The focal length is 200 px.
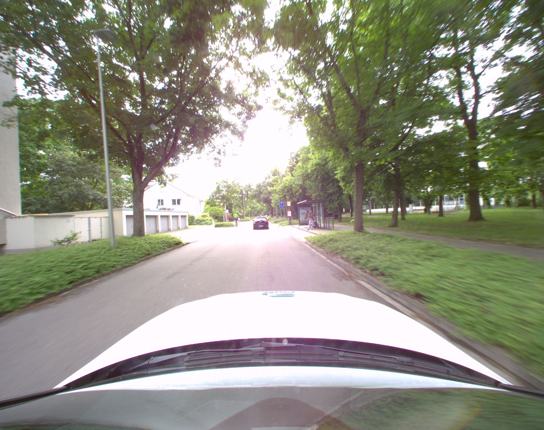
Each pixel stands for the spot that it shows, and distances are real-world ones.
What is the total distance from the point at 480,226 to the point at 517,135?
7.84 metres

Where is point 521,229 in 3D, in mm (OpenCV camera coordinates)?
(10655, 663, 8823)

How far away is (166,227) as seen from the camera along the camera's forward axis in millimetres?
24527

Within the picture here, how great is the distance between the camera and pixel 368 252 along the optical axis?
5.30 m

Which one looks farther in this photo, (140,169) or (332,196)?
(332,196)

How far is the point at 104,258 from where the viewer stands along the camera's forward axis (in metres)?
6.53

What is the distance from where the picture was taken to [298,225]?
2408cm

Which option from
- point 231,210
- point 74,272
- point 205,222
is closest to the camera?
point 74,272

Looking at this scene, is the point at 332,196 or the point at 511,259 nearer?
the point at 511,259

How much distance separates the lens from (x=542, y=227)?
9.43 metres

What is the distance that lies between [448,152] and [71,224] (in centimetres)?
2179

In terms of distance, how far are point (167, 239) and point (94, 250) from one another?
14.0ft

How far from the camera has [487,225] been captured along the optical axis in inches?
444

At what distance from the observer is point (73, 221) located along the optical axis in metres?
13.0

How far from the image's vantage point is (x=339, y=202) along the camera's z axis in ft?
79.8

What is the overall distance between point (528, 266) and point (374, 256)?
2.42m

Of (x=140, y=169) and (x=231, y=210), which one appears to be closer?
(x=140, y=169)

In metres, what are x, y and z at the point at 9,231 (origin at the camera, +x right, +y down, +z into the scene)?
(-13.88, 0.88, 10.61)

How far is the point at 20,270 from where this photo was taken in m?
4.63

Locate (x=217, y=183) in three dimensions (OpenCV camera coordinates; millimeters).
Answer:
(-9696, -4969, 33776)

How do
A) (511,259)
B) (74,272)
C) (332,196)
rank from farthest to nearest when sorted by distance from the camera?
(332,196) > (74,272) > (511,259)

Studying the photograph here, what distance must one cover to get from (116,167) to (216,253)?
34.7ft

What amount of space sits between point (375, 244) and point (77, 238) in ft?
49.2
